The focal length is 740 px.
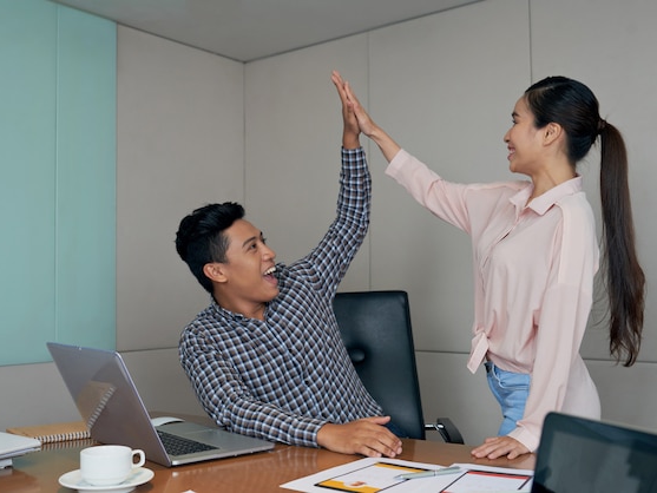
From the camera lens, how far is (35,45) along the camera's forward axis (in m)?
3.34

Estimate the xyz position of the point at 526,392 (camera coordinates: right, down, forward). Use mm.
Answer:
(587, 432, 2203)

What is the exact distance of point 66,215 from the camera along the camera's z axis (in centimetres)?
344

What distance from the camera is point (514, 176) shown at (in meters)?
3.36

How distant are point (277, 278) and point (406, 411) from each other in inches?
26.4

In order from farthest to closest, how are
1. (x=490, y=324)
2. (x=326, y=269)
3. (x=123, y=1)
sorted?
(x=123, y=1)
(x=326, y=269)
(x=490, y=324)

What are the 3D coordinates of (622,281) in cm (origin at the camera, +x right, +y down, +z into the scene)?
(88, 10, 224)

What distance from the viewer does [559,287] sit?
2.02 metres

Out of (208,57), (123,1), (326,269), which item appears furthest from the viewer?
(208,57)

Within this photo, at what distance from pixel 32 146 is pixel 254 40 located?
1368 millimetres

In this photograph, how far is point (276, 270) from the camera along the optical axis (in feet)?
8.84

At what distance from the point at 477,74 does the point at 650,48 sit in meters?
0.79

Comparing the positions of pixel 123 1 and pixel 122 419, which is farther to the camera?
pixel 123 1

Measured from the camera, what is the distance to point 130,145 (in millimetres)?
3772

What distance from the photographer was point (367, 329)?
110 inches

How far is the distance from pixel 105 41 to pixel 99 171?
2.12ft

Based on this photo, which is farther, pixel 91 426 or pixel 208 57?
pixel 208 57

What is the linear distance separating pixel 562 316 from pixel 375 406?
33.9 inches

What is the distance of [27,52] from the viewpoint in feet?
10.8

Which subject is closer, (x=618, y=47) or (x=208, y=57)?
(x=618, y=47)

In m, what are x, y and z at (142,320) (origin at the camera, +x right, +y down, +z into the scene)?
(-0.96, 0.38, 3.79)

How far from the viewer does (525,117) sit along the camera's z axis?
2298 millimetres

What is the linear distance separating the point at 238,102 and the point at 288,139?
0.43 meters
